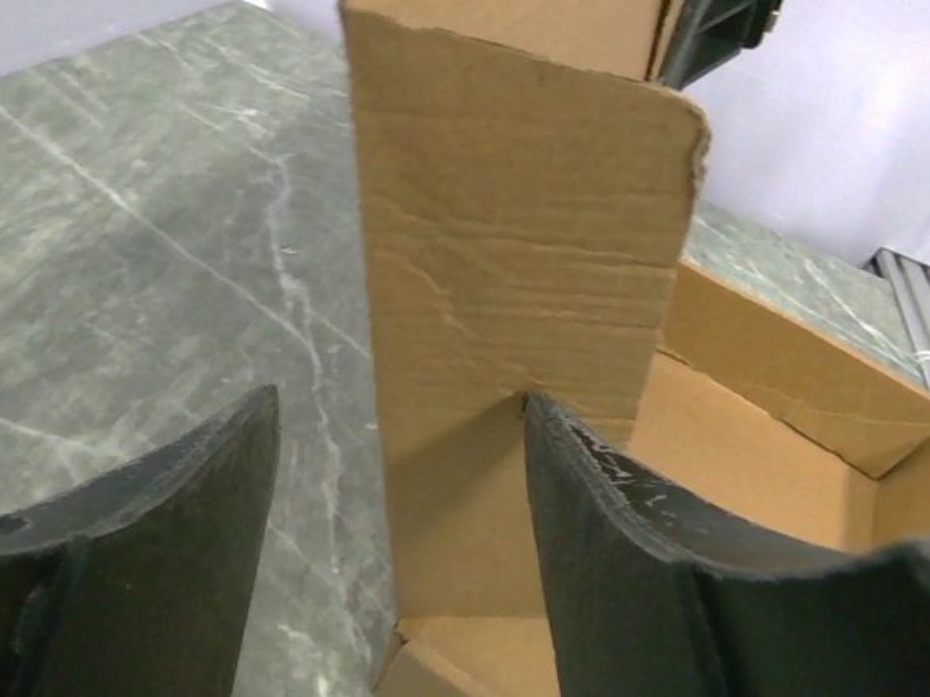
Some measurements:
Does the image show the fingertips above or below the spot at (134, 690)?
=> above
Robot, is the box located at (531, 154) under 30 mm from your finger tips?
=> nope
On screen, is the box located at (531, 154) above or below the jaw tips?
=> above
